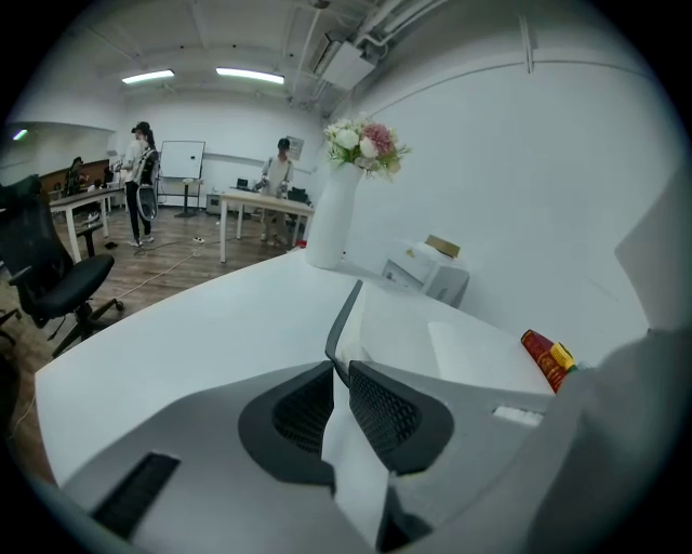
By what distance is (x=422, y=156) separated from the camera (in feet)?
3.155

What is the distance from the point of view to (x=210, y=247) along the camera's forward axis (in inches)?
78.72

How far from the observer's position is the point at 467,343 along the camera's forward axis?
274 mm

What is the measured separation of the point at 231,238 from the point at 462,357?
3.236 meters

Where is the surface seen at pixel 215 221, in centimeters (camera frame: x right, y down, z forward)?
(-287.8, -126.8, 301.8)

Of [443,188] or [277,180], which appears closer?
[443,188]

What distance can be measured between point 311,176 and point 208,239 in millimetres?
3278

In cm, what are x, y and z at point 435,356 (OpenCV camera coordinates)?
(13.9, 12.1, 21.9)

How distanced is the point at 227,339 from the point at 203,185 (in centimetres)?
535.9

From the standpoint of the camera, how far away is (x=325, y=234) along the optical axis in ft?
1.215

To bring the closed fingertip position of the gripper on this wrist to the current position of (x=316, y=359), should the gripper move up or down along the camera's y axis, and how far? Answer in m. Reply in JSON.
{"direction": "down", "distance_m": 0.040}

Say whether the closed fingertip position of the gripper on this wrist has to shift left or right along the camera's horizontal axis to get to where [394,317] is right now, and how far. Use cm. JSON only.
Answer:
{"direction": "right", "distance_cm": 8.3}

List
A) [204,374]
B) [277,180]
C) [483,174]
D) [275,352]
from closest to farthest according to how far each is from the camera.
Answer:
1. [204,374]
2. [275,352]
3. [483,174]
4. [277,180]

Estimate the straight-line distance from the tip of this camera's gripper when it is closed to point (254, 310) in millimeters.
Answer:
169

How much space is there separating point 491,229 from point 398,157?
0.631 m

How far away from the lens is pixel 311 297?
0.934ft

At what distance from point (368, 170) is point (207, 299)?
376 mm

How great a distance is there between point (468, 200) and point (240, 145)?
503.9 cm

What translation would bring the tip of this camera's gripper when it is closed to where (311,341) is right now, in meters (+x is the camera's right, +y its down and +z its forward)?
(-0.049, 0.027, 0.088)

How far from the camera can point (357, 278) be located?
0.409 meters

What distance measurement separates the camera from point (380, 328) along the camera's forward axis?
0.249m

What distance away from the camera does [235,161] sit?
10.705 feet

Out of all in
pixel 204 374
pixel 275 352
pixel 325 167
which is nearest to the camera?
pixel 204 374

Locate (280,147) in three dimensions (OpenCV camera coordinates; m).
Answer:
(-1.020, -2.085, 2.124)

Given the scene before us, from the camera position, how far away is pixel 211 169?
121.93 inches

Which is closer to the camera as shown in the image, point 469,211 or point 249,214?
point 469,211
